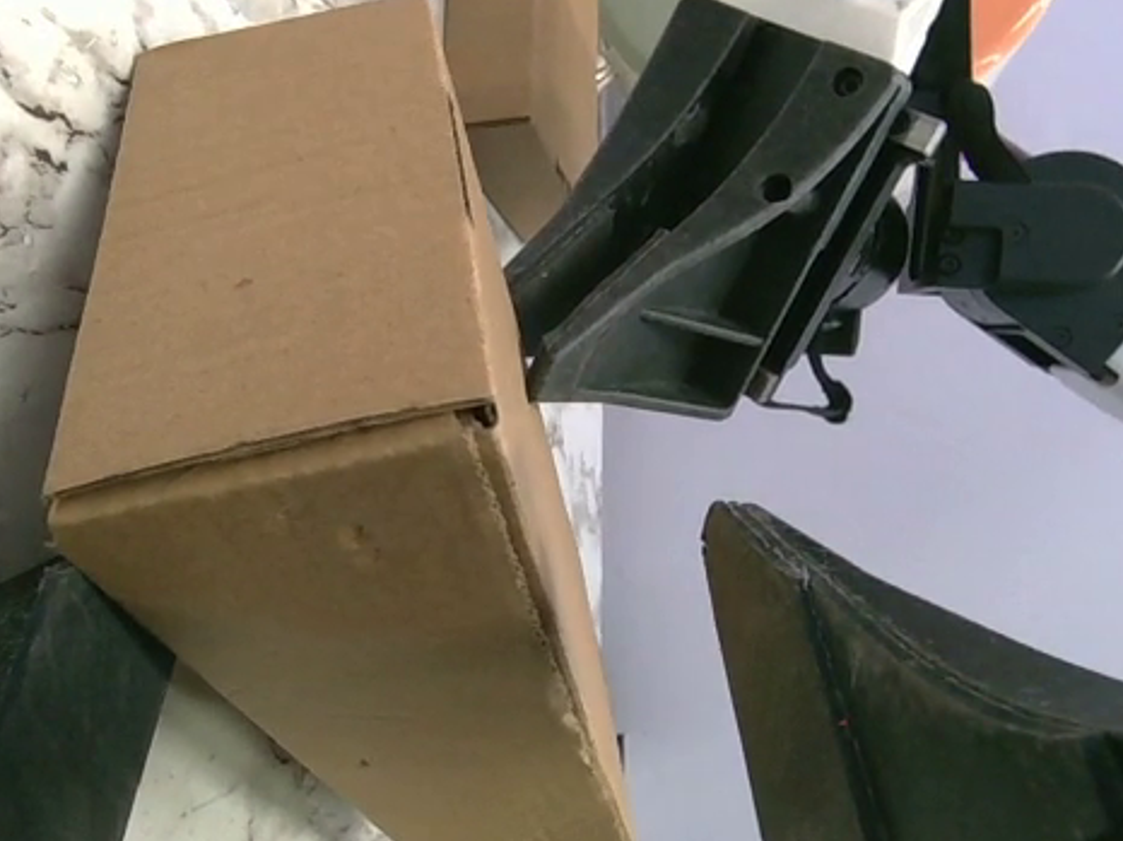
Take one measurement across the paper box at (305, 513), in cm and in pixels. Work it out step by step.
Actual span ≈ 15.4 cm
Edges: (181, 44), (391, 836)
Span in pixels = sqrt((391 - 181)^2 + (836 - 44)^2) = 819 px
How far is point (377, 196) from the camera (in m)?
0.123
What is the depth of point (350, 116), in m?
0.134
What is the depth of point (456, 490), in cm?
10.4
